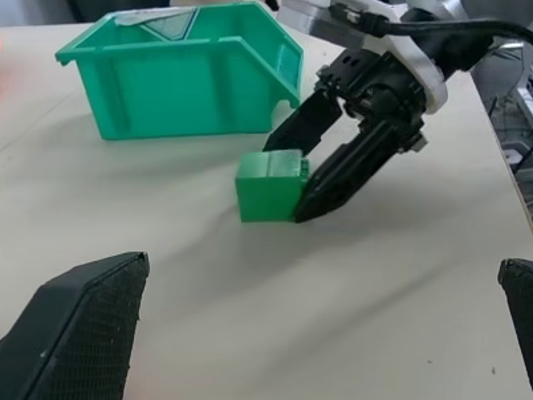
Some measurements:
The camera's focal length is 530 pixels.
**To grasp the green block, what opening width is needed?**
40 mm

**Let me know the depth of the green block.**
307 mm

